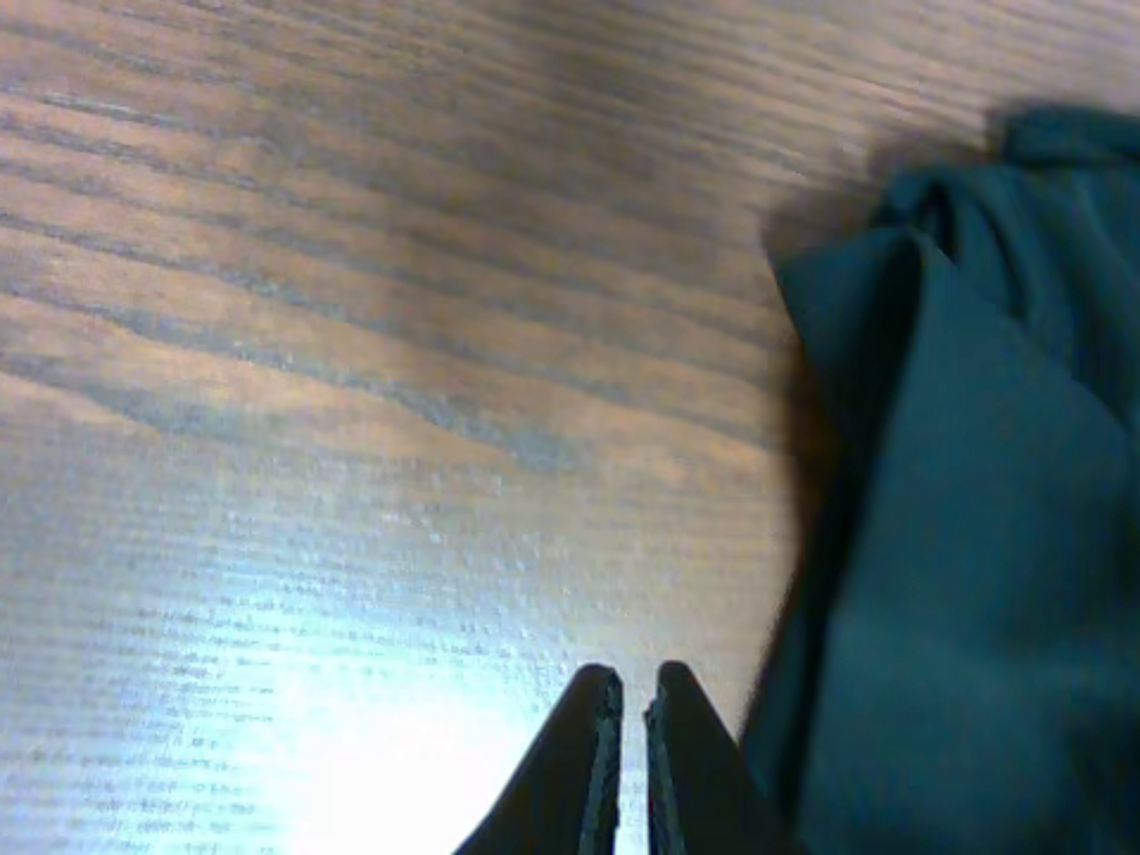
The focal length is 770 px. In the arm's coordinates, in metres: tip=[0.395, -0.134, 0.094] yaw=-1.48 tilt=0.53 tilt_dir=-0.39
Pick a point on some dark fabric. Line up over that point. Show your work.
Dark fabric: at (1072, 675)
Spot straight below the gripper: (508, 562)
Offset right in the picture ≈ 0.160 m
Offset up in the picture ≈ -0.036 m
Picture right, in the arm's axes = (cos(yaw), sin(yaw)) = (cos(-1.48), sin(-1.48)) = (0.091, -0.996)
Picture up, in the arm's axes = (-sin(yaw), cos(yaw)) = (0.996, 0.091)
Move = offset right × picture right + offset up × picture up = 0.160 × (0.091, -0.996) + (-0.036) × (0.996, 0.091) = (-0.021, -0.163) m
New position = tip + move = (0.395, -0.134) + (-0.021, -0.163) = (0.374, -0.297) m
Distance to move = √((-0.021)² + (-0.163)²) = 0.164 m
Lined up to begin with (within 0.02 m)? 0.164 ≥ 0.02, so no
